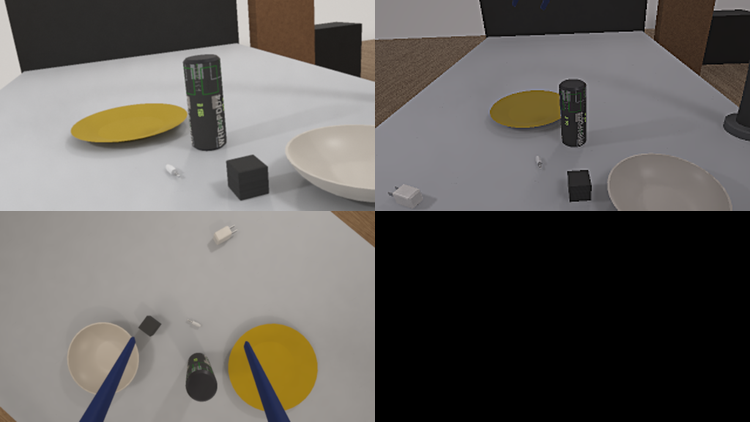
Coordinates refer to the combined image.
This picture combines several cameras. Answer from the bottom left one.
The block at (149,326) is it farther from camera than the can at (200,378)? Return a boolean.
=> True
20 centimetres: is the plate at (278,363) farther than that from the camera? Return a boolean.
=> True
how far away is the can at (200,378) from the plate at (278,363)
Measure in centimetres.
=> Close to 23.5 centimetres.
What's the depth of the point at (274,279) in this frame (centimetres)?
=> I'd estimate 38.7 centimetres.
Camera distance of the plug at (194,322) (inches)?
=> 15.1 inches, roughly.
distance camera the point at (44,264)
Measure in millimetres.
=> 403 millimetres.
